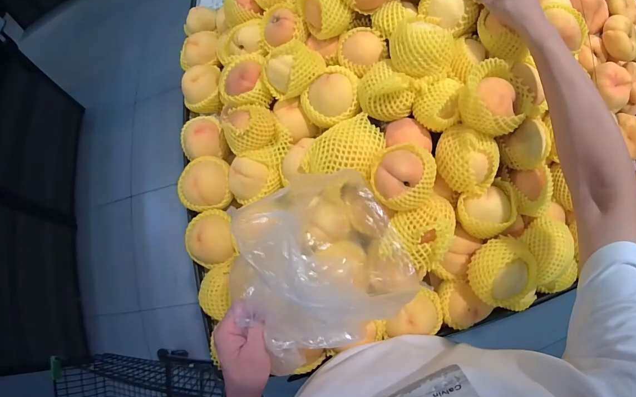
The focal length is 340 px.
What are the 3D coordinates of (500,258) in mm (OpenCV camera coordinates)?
(235, 78, 396)

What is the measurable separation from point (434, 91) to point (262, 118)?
25.5 centimetres

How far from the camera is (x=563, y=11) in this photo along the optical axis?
1.144 ft

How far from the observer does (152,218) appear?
1.52 metres

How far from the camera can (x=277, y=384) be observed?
2.035ft

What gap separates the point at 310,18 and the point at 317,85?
0.12m

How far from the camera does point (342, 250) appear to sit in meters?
0.46

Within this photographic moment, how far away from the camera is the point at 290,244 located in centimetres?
27.1

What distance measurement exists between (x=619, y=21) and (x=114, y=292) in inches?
80.40

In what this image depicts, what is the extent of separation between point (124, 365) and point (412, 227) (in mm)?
1047

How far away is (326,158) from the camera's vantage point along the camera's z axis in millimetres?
473

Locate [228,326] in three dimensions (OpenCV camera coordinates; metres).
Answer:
(-0.103, 0.140, 0.353)

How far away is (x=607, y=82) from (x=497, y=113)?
0.29 metres

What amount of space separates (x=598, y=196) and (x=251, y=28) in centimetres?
55.9

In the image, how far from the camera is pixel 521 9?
0.32 metres

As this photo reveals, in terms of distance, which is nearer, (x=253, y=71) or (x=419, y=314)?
(x=419, y=314)

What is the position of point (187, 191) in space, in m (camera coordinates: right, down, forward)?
(-0.214, -0.012, 0.530)

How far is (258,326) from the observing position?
355 millimetres

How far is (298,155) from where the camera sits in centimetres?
50.5
